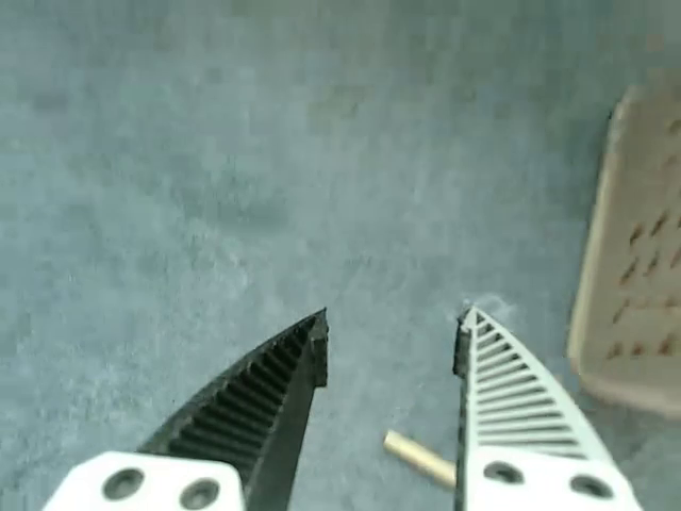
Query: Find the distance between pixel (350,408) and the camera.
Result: 0.216 meters
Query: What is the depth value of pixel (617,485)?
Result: 0.071 meters
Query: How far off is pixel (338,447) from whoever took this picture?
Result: 0.211 meters
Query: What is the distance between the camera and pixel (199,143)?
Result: 0.239 meters
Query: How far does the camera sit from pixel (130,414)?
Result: 0.212 meters
